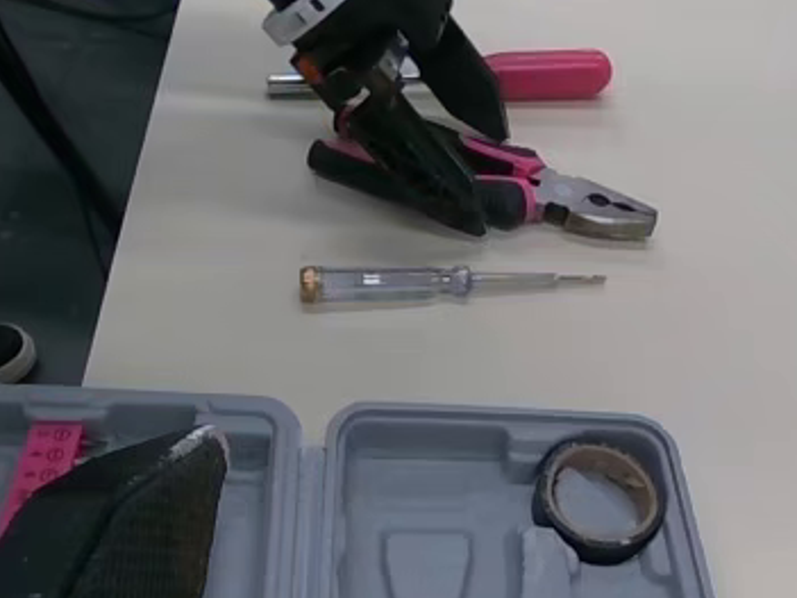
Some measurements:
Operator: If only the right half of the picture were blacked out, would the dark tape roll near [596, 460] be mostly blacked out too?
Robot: Yes.
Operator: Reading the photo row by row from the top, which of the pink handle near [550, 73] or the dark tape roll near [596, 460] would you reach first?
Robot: The pink handle.
